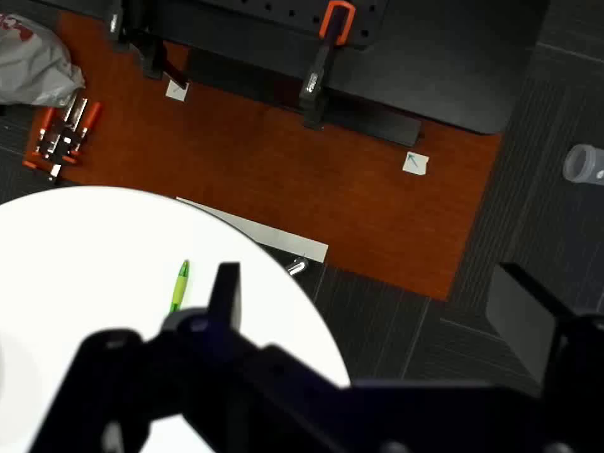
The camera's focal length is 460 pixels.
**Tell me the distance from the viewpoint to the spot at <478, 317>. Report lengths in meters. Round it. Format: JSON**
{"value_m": 1.4}

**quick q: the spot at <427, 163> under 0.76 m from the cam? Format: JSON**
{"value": false}

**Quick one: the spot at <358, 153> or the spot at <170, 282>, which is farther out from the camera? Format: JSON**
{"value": "spot at <358, 153>"}

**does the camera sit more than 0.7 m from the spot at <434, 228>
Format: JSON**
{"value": true}

